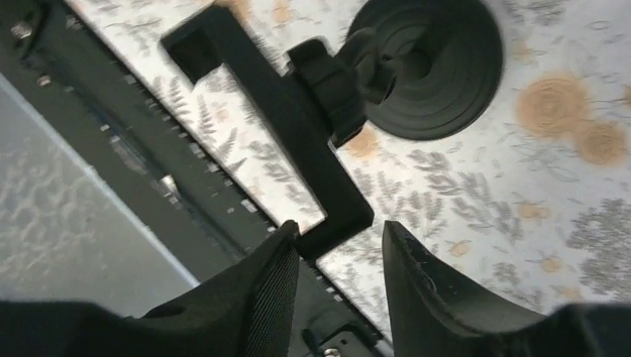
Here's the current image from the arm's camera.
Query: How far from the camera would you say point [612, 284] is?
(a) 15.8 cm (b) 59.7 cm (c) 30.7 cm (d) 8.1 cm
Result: c
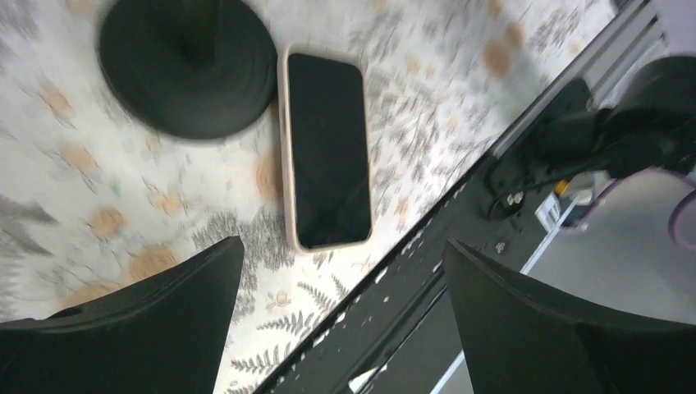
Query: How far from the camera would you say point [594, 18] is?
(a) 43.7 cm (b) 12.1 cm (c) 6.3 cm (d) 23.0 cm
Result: a
